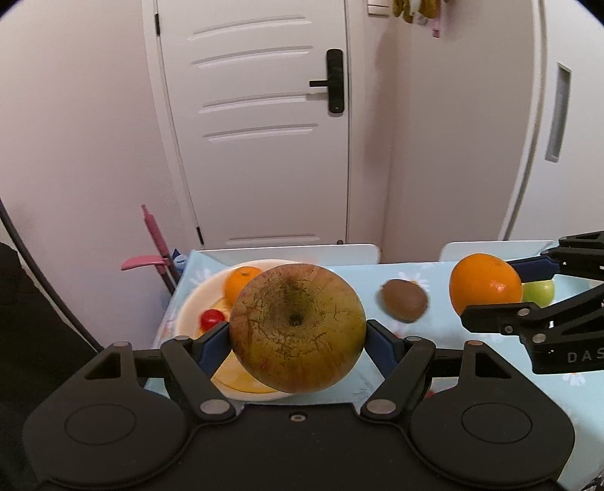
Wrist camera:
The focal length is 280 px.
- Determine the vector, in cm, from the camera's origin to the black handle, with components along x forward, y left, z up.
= (87.0, -13.8, 79.0)
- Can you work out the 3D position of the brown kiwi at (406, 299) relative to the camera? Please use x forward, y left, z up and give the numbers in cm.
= (32.1, -12.9, -4.5)
